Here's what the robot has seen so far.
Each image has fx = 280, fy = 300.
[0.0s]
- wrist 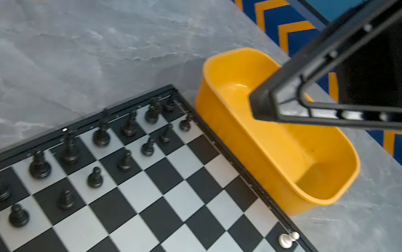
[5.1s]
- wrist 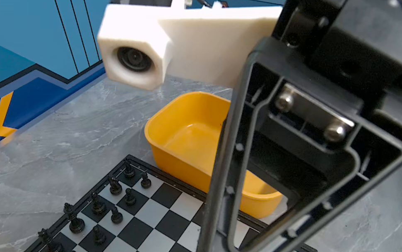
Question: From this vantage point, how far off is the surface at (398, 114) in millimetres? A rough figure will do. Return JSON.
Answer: {"result_mm": 101}

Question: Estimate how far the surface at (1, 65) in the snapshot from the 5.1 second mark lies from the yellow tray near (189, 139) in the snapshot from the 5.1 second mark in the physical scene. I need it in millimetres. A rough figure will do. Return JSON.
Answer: {"result_mm": 378}

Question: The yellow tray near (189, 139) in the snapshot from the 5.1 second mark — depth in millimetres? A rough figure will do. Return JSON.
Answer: {"result_mm": 527}

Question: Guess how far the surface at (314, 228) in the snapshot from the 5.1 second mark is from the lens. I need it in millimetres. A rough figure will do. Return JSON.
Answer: {"result_mm": 96}

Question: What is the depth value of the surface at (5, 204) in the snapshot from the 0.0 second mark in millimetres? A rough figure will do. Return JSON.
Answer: {"result_mm": 235}

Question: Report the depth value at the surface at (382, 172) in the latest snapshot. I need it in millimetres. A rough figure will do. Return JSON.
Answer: {"result_mm": 98}

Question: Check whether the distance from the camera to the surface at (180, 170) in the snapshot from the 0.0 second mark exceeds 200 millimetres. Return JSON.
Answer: {"result": true}

